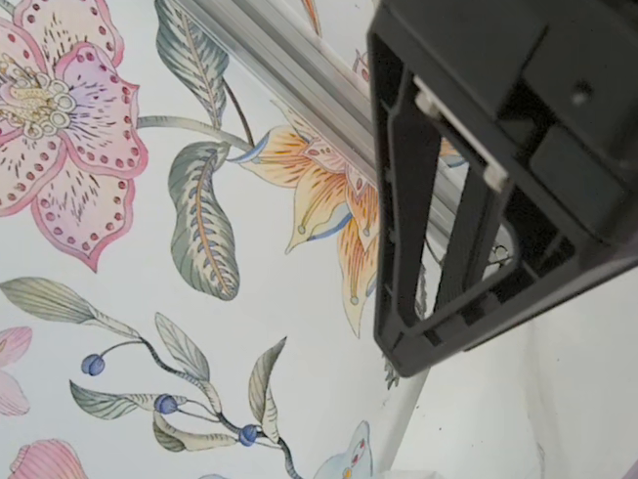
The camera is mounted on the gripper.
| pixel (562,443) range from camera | 324 mm |
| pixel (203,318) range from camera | 460 mm |
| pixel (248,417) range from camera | 457 mm |
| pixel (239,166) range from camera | 499 mm |
